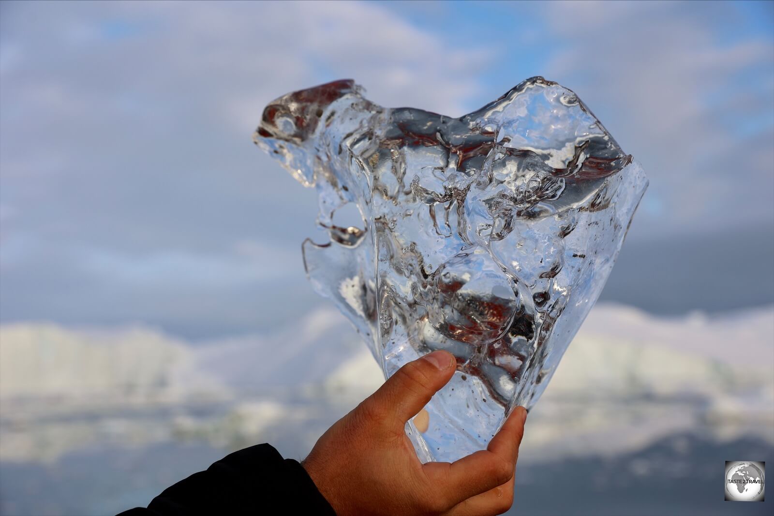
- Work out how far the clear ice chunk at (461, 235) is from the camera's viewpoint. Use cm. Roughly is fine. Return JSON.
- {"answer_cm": 50}
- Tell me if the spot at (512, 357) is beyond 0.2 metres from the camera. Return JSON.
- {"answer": true}
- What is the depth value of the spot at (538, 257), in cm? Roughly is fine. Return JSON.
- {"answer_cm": 50}
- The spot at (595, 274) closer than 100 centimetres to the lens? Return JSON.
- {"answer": true}
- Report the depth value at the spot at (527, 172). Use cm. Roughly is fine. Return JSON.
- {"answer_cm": 49}
